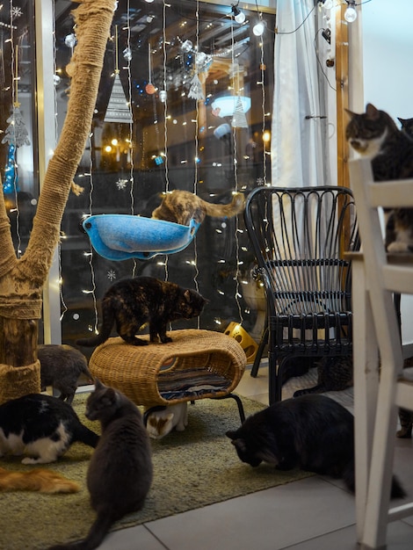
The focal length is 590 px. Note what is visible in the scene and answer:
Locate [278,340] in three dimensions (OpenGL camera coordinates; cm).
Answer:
(33, -30, -271)

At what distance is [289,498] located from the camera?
1997mm

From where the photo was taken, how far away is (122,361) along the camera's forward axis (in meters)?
2.45

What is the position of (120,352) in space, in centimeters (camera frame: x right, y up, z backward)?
(-36, -33, -251)

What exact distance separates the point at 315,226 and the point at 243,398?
121 cm

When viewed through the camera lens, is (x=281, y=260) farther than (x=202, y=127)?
No

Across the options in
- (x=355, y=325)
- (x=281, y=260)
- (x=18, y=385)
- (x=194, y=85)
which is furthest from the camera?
(x=194, y=85)

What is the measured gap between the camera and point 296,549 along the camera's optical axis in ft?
5.42

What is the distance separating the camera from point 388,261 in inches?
61.6

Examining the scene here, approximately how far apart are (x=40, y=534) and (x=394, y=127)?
1582mm

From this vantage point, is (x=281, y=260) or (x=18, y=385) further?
(x=281, y=260)

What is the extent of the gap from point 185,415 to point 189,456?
33cm

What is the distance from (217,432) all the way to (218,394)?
24cm

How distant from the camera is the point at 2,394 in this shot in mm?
2486

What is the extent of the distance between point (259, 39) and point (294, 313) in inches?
82.0

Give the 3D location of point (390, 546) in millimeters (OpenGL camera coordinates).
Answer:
(506, -745, -1632)

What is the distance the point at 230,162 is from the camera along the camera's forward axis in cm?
396

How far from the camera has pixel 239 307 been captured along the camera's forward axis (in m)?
4.06

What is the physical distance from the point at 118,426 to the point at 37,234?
1044 mm

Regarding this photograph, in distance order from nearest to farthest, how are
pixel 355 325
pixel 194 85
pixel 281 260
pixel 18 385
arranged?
pixel 355 325
pixel 18 385
pixel 281 260
pixel 194 85

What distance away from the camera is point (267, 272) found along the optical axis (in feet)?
9.70

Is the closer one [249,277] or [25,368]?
[25,368]

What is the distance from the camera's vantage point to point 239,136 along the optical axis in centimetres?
396
